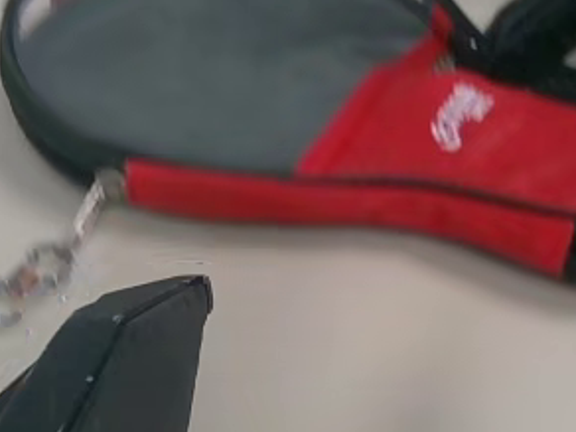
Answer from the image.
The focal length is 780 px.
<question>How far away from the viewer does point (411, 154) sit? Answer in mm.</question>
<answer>269 mm.</answer>
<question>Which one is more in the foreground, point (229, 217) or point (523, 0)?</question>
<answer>Point (229, 217).</answer>
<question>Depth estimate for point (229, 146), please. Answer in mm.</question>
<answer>276 mm.</answer>
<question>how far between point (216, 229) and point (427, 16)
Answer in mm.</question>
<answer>146 mm.</answer>
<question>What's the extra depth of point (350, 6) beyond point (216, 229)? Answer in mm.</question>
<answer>88 mm.</answer>
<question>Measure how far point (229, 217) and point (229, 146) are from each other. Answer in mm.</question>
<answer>32 mm.</answer>
